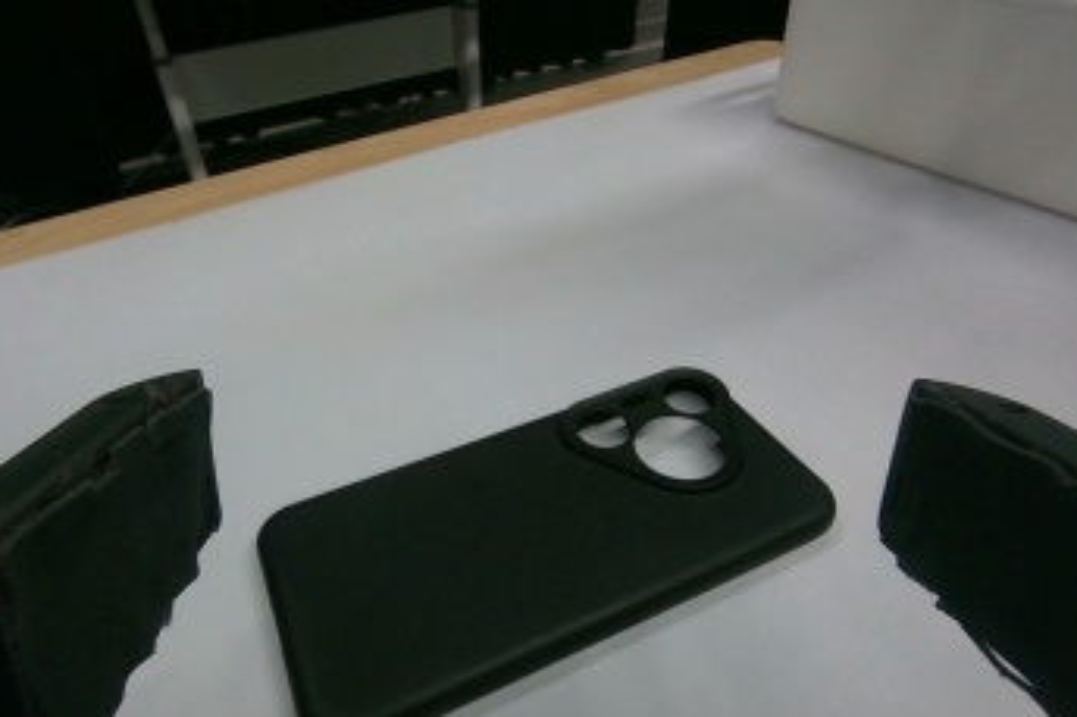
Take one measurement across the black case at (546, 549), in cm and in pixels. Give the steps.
Physical size ≈ 16.2 cm
Edges: (282, 645), (797, 459)
Size in pixels = √((797 - 282)² + (645 - 459)²) = 548 px
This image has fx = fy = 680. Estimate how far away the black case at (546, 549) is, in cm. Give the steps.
Depth = focal length · physical size / size in pixels = 680 · 16.2 / 548 = 20.1 cm
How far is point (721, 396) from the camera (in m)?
0.236
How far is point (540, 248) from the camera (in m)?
0.341
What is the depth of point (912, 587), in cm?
19.1
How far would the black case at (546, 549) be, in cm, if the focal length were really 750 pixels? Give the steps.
Depth = focal length · physical size / size in pixels = 750 · 16.2 / 548 = 22.2 cm
